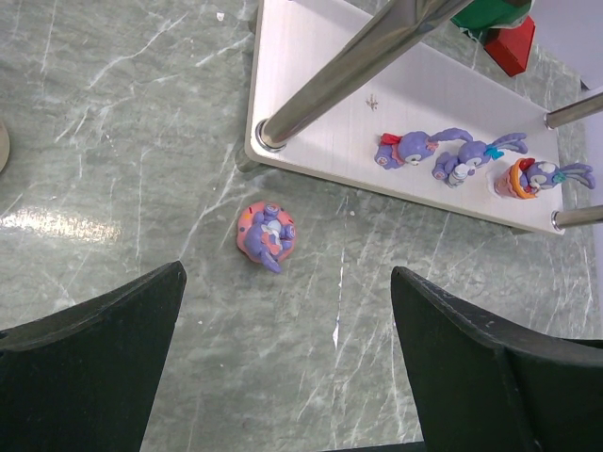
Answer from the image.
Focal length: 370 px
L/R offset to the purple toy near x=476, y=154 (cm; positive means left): -18.6
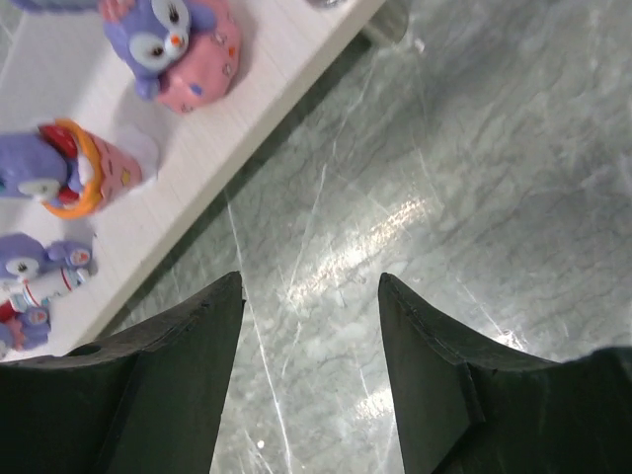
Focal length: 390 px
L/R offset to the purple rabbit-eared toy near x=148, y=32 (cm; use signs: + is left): 6.1
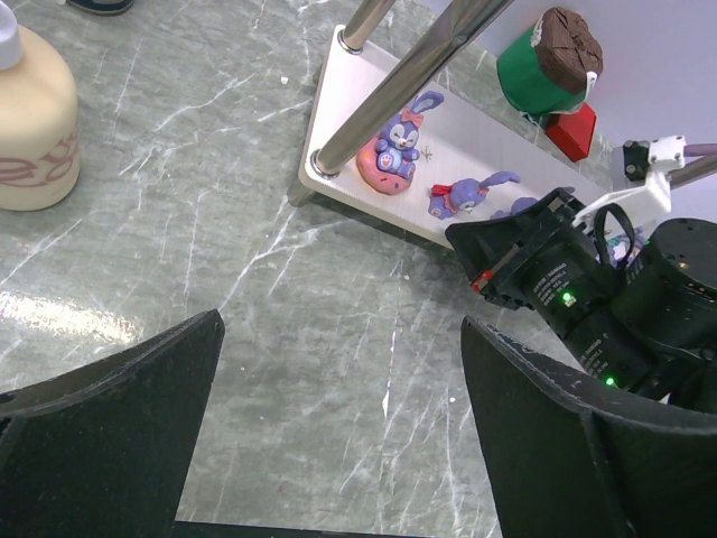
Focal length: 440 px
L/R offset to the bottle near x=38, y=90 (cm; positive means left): 17.2
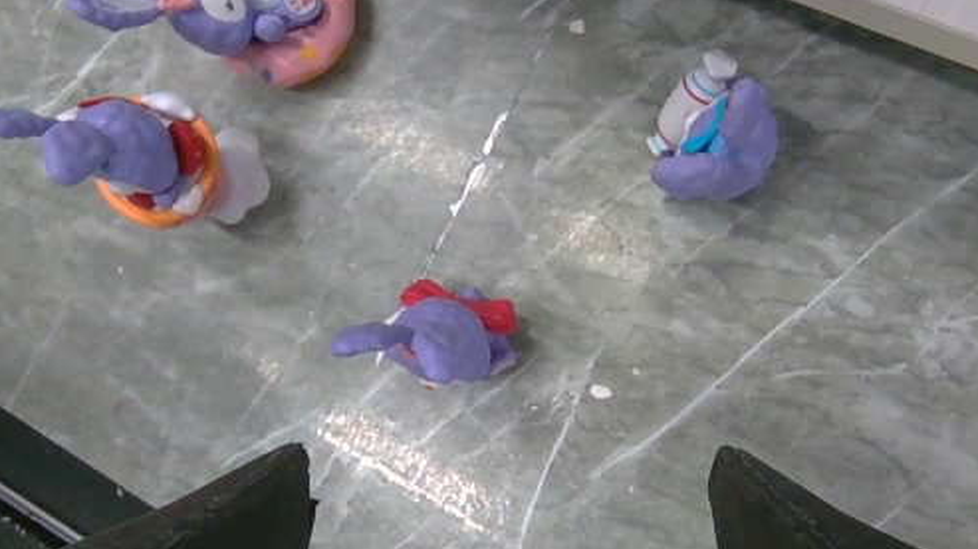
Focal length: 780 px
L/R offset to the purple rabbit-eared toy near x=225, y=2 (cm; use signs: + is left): 11.1
